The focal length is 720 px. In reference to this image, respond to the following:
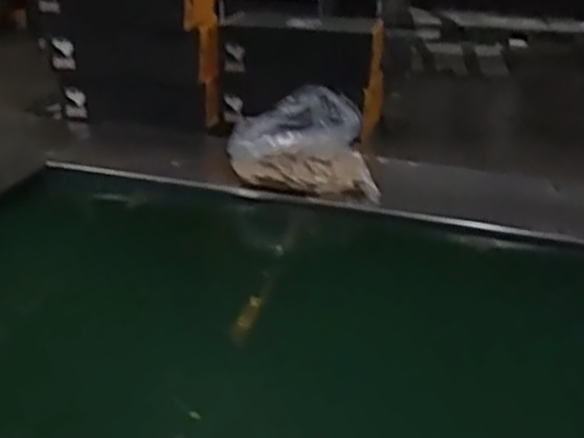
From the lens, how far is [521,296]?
123.3 cm

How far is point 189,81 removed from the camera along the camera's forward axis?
65.68 inches

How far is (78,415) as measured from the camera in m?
0.862

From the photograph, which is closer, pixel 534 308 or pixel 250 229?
pixel 534 308

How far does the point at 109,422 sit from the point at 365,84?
40.63 inches

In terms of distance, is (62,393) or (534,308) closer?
(62,393)

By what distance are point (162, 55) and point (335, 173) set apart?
21.43 inches

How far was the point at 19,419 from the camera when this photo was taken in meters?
0.852

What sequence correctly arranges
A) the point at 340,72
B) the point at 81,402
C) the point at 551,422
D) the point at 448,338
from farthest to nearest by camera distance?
the point at 340,72
the point at 448,338
the point at 551,422
the point at 81,402

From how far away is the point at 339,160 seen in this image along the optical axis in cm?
140.4

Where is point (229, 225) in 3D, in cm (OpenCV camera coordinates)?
(-12.3, 1.3, 140.9)

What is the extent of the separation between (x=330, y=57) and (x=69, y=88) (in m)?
0.628

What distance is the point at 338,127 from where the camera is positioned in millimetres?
1463

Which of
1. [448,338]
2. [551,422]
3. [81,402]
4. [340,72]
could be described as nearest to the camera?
[81,402]

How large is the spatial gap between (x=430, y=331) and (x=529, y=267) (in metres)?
0.199

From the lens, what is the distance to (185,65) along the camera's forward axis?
1651 mm

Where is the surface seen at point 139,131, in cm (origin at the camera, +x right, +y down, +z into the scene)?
(-37.0, -21.2, 174.3)

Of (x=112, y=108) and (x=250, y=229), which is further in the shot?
(x=112, y=108)

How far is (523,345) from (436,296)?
168 mm

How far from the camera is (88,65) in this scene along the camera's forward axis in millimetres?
1673

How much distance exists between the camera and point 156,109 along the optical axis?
1713 mm

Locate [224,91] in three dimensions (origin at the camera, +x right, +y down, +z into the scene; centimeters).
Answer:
(-16.3, -30.7, 173.3)
